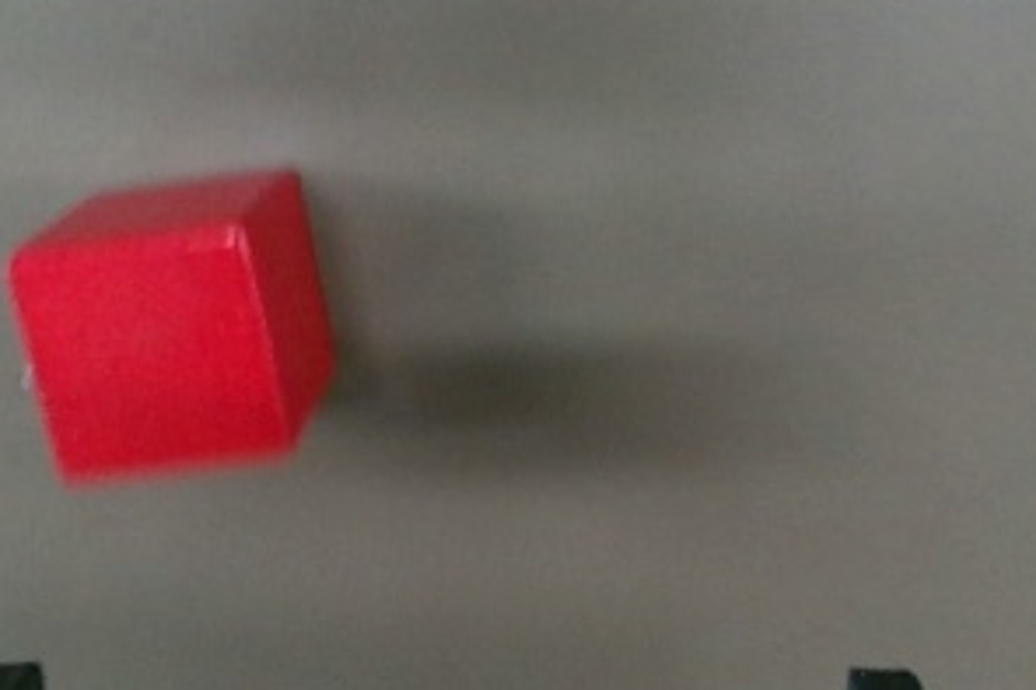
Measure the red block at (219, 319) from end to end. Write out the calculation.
Actual size ≈ 6.3 cm
Endpoints: (26, 347), (324, 304)
Size in the image = √((324 - 26)² + (347 - 304)²) = 301 px
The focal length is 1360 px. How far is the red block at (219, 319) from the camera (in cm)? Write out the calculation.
Distance from the camera = focal length · actual size / size in the image = 1360 · 6.3 / 301 = 28.5 cm
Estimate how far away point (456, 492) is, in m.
0.323
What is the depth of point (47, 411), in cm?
26.5
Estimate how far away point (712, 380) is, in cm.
31.5
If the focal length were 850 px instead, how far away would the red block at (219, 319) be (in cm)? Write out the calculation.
Distance from the camera = focal length · actual size / size in the image = 850 · 6.3 / 301 = 17.8 cm
